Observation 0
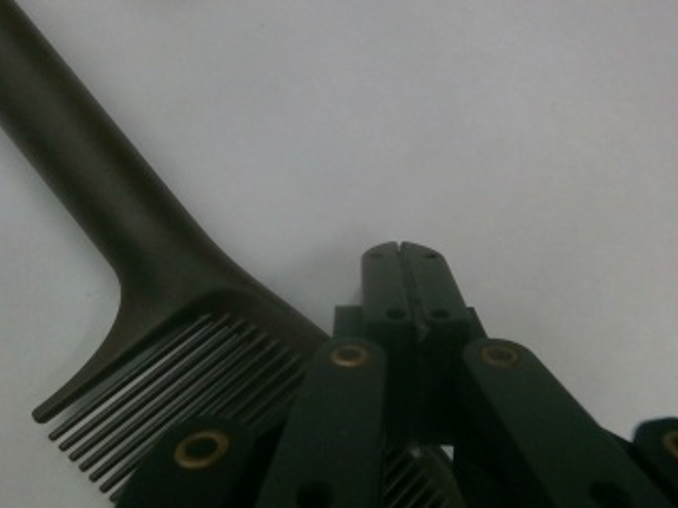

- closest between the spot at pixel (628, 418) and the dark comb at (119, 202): The dark comb at (119, 202).
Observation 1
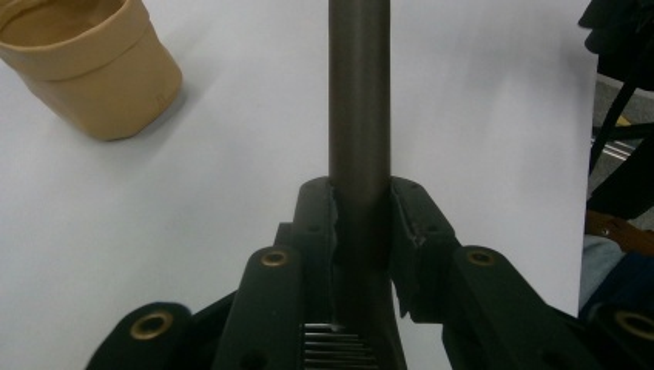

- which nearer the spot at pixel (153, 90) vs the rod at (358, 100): The rod at (358, 100).
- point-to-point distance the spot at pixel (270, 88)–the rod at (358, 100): 20 cm.
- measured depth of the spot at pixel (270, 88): 26 cm.
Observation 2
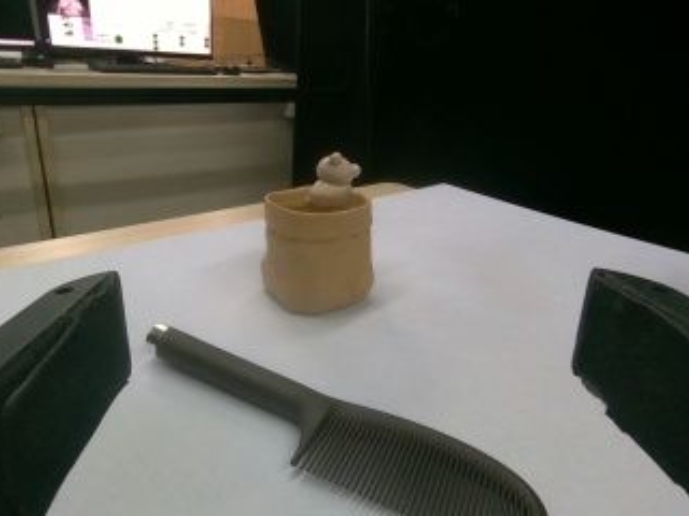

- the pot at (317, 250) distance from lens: 31 cm.
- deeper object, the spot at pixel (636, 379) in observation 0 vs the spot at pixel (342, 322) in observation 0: The spot at pixel (636, 379) in observation 0.
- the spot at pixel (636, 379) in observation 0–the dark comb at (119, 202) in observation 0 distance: 13 cm.
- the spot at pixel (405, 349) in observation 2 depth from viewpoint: 31 cm.
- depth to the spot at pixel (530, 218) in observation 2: 60 cm.
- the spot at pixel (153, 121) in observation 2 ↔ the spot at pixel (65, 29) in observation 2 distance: 43 cm.
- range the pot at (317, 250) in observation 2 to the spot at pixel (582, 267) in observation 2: 29 cm.
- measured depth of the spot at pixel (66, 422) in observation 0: 9 cm.
